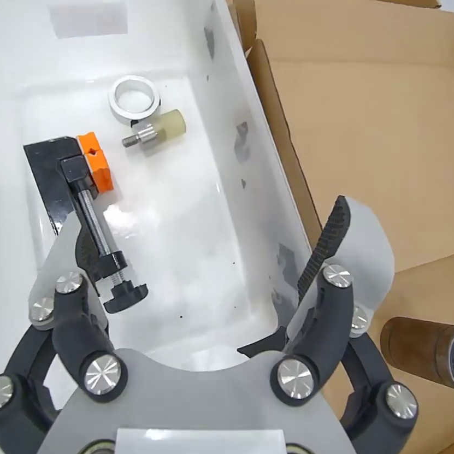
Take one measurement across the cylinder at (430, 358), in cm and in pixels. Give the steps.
Actual size: about 4.8 cm
Opposite edges: (424, 378), (443, 323)
Size in the image = sqrt((443 - 424)^2 + (378 - 323)^2) = 58 px
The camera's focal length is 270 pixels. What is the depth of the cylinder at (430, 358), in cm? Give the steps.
Depth = focal length * actual size / size in the image = 270 * 4.8 / 58 = 22.3 cm
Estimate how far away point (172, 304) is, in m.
0.221
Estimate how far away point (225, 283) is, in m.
0.230
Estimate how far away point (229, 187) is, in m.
0.236
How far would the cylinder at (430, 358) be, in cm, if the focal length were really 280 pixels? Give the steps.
Depth = focal length * actual size / size in the image = 280 * 4.8 / 58 = 23.2 cm
